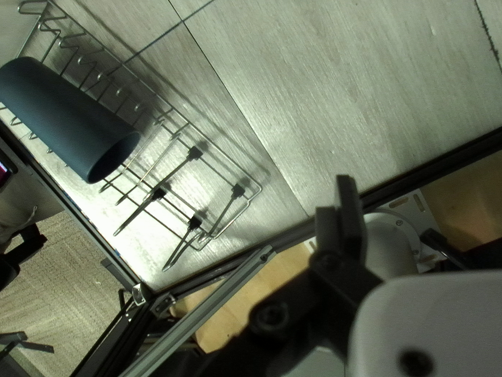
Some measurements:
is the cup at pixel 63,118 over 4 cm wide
Yes

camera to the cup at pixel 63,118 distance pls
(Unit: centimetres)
Roughly 42.9 cm.

